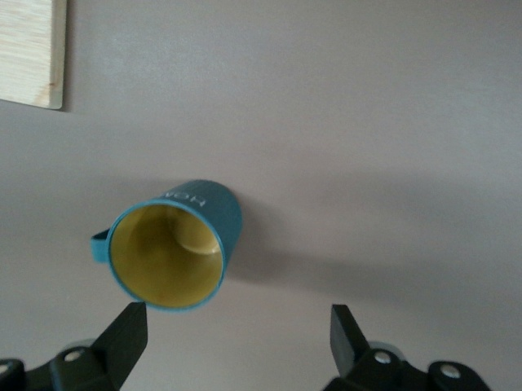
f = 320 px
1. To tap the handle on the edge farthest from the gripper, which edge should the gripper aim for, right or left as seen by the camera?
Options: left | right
left
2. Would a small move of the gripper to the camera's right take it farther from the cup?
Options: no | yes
yes
